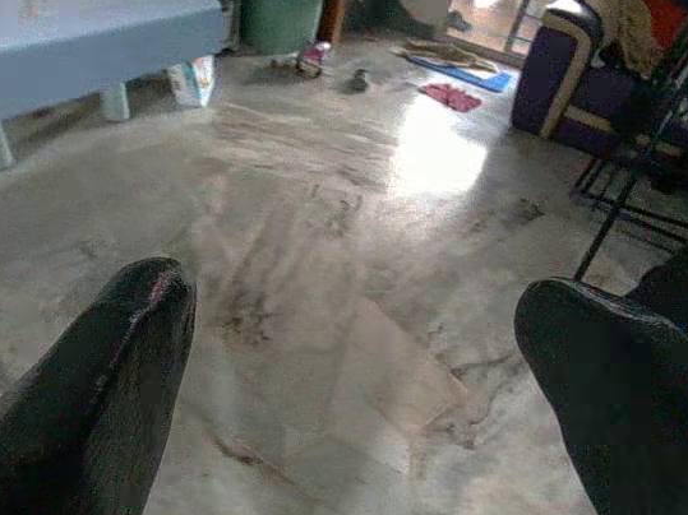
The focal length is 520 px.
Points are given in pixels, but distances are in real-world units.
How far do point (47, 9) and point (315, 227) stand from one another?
101.2 cm

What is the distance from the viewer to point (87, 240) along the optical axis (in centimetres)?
115.5

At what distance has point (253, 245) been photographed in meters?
1.26

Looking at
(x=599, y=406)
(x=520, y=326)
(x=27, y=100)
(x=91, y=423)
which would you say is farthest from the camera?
(x=27, y=100)

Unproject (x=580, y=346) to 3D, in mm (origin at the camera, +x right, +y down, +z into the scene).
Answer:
(38, 14, 85)

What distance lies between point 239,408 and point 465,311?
0.59 metres

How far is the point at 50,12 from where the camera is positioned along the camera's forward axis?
14.65 inches

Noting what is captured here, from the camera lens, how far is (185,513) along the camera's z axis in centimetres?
78.2

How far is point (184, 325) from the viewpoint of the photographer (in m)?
0.09

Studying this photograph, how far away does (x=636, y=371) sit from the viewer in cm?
7.1

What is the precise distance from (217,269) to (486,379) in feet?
2.08

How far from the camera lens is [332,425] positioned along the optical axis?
3.089ft

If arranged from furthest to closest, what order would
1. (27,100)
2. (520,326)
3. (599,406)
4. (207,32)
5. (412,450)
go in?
1. (412,450)
2. (207,32)
3. (27,100)
4. (520,326)
5. (599,406)

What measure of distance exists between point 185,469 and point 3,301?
504mm

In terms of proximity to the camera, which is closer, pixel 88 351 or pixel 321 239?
pixel 88 351

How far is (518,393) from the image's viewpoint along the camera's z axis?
1087mm

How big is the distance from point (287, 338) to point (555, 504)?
57.4 cm

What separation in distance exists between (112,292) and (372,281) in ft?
3.88

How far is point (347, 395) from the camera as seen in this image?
99.3 centimetres

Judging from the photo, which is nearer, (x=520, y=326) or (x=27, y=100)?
(x=520, y=326)

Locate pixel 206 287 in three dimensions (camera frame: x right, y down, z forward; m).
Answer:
(-0.300, 0.066, 1.125)

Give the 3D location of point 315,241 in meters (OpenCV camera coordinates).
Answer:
(-0.072, -0.040, 1.323)

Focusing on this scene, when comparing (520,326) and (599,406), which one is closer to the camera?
(599,406)
